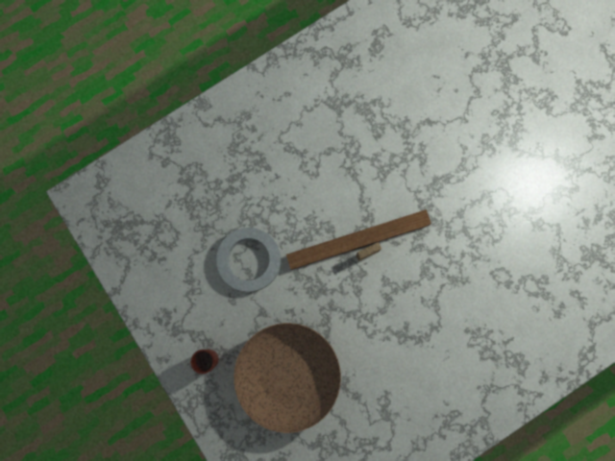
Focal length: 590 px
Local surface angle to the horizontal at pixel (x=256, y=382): 26°
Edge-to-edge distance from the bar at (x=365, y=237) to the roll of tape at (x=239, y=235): 0.4 inches
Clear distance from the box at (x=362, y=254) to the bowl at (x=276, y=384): 5.7 inches
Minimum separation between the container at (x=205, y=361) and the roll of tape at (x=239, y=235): 4.5 inches
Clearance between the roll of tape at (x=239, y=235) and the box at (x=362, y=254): 5.3 inches
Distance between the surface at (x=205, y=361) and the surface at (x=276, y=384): 5.2 inches
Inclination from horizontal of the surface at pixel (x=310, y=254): 0°
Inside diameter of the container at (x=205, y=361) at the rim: 1.4 inches
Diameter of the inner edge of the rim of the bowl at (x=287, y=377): 7.0 inches
